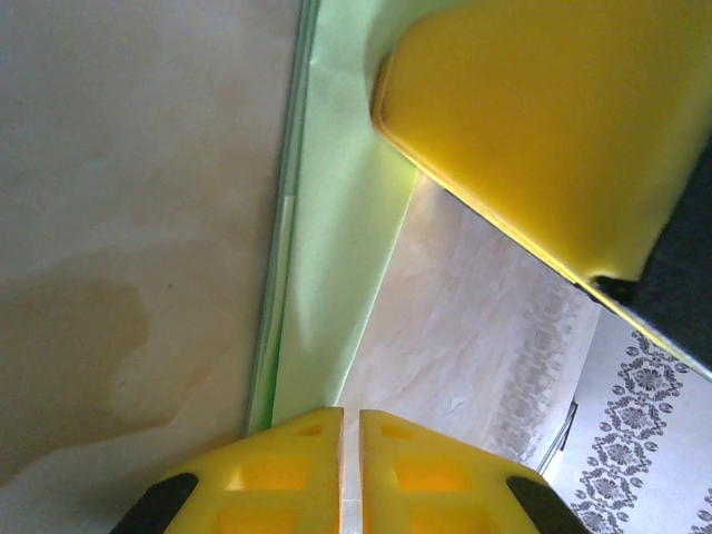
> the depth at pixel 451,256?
Approx. 13 cm
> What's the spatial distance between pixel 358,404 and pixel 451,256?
Approx. 5 cm
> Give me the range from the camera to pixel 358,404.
Approx. 11 cm
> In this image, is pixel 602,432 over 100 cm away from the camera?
No
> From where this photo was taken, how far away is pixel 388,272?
Approx. 11 cm
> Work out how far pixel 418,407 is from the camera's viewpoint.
Approx. 15 cm
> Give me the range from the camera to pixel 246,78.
Approx. 6 cm
